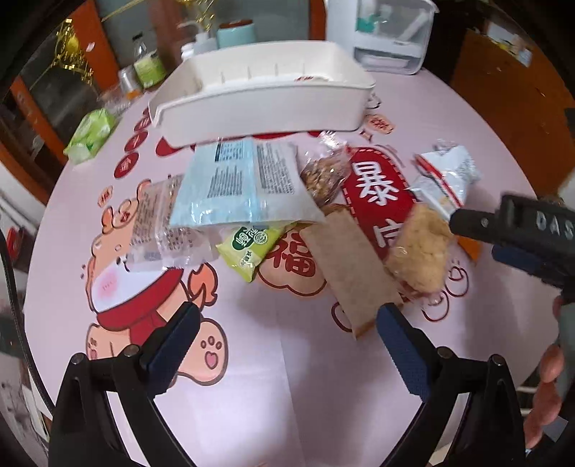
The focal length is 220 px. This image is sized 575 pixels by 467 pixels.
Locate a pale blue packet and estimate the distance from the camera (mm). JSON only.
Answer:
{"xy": [240, 183], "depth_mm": 190}

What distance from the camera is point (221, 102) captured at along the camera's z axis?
0.748 ft

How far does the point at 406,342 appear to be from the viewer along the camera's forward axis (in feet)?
0.250

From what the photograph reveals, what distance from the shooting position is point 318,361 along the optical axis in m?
0.175

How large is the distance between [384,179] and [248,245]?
7.38 inches

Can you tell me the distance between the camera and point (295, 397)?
0.528ft

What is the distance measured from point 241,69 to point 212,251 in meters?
0.412

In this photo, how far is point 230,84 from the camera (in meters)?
0.380

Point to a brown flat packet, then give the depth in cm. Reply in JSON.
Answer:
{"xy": [352, 266], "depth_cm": 19.5}

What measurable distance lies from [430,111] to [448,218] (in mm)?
317

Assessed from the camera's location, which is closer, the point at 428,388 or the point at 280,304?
the point at 428,388

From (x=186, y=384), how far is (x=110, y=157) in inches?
16.75

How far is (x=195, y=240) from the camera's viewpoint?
0.195 meters

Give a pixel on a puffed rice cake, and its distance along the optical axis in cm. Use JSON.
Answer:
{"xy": [420, 251], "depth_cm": 17.5}

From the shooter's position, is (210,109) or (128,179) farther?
(128,179)

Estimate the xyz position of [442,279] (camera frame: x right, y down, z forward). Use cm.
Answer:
(14.9, 3.4, 16.9)

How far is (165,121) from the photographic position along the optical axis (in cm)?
23.7

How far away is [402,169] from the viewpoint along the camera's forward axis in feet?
0.857

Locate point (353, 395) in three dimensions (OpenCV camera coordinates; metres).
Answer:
(0.061, 0.137, 0.158)

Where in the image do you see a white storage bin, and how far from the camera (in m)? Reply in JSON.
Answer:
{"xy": [266, 89], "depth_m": 0.217}

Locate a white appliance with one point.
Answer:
(380, 32)

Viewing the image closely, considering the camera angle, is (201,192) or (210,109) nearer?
(201,192)

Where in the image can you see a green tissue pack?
[91, 132]
